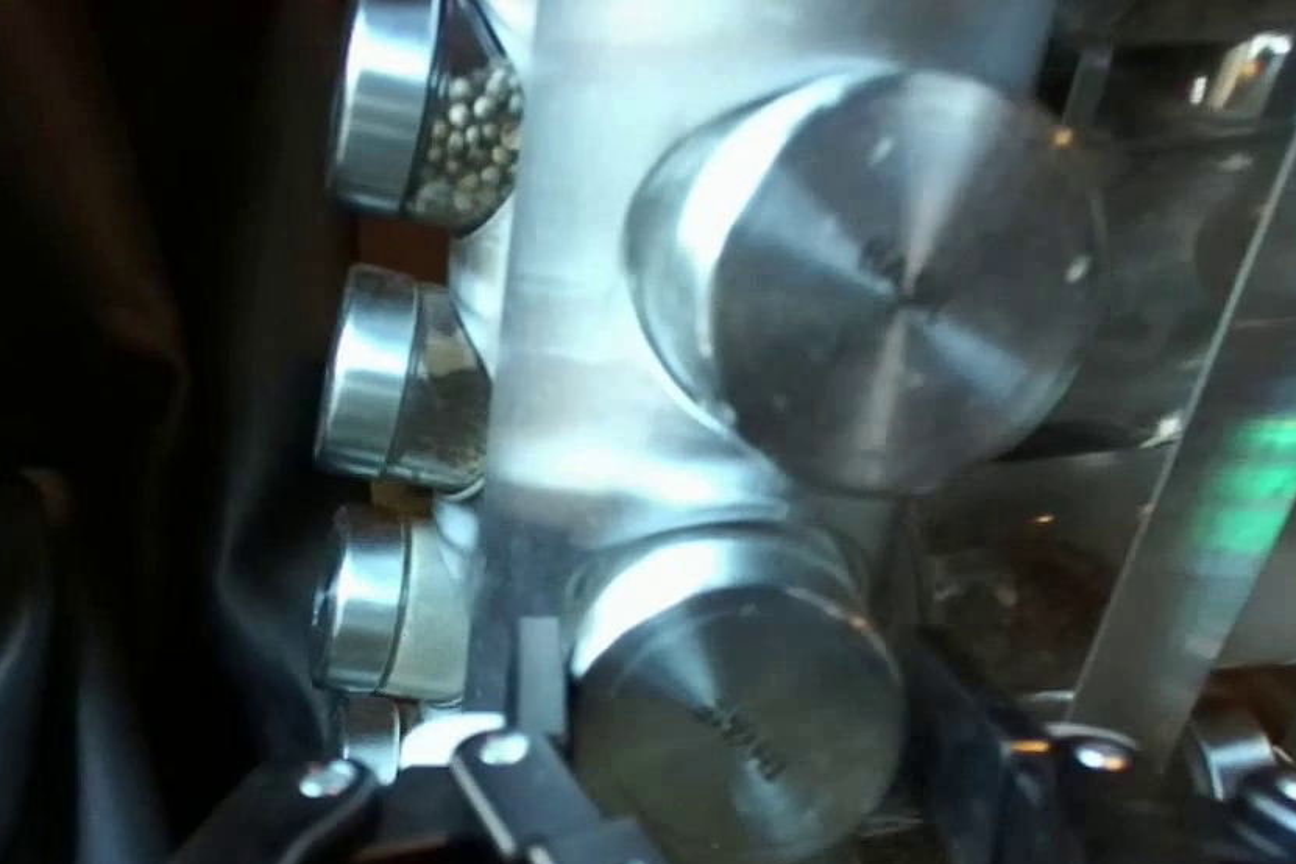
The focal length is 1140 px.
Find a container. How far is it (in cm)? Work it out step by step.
Position in the image: (404, 410)
Opposite edges: (393, 480), (430, 284)
Size in the image = sqrt((430 - 393)^2 + (480 - 284)^2) = 199 px
Real size ≈ 3.8 cm
Distance from the camera = focal length * real size / size in the image = 1140 * 3.8 / 199 = 21.8 cm
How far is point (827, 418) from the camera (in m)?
0.151
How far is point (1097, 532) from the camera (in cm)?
20.8
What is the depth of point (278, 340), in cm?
33.5
